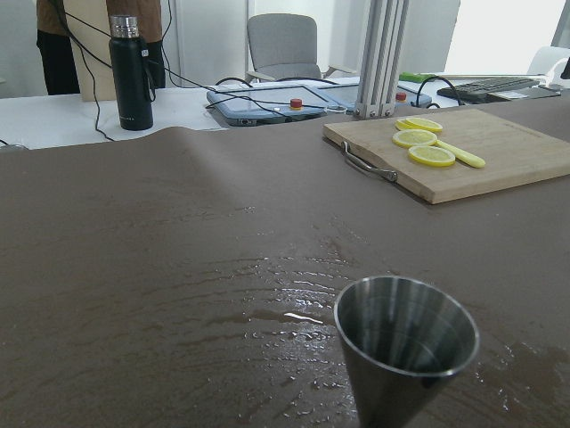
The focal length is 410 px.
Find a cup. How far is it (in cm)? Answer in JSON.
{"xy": [408, 338], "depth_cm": 16.1}
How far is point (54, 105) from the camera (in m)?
1.034
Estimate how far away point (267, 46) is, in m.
2.163
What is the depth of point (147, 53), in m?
0.864
